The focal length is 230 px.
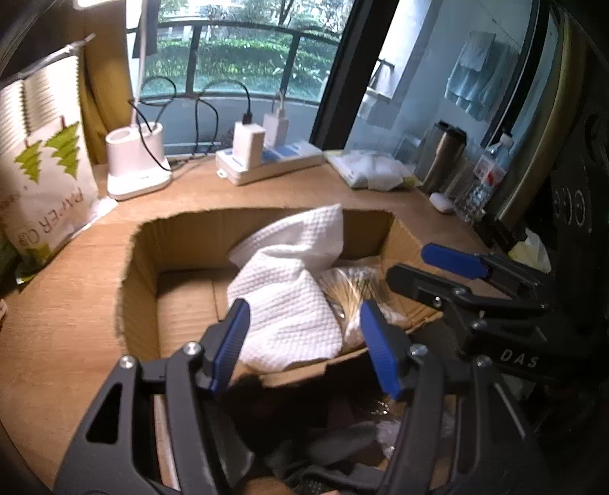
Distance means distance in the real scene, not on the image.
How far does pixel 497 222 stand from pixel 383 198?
1.189 feet

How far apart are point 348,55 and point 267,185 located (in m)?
0.36

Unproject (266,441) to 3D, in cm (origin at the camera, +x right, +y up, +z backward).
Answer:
(-2.4, -12.8, -11.1)

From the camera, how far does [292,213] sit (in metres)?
0.20

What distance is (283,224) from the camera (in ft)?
0.64

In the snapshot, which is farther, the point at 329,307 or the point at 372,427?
the point at 329,307

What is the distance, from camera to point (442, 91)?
4.667ft

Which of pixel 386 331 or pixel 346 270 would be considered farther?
pixel 346 270

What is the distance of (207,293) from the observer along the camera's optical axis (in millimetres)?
197

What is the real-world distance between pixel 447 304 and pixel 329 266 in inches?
4.91

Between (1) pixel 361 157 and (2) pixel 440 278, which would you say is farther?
(1) pixel 361 157

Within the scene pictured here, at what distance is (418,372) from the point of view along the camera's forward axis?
65 mm

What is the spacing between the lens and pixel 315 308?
0.18 metres

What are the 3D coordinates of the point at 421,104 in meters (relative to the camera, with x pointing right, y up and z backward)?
(1.137, 1.350, -1.709)

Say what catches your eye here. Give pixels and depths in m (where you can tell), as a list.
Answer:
- open cardboard box (141, 301): 0.139 m
- bag (358, 297)
- white textured cloth (293, 289): 0.186 m

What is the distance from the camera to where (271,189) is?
0.34m

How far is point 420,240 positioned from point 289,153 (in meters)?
0.27

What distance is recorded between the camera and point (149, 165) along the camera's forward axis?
274mm
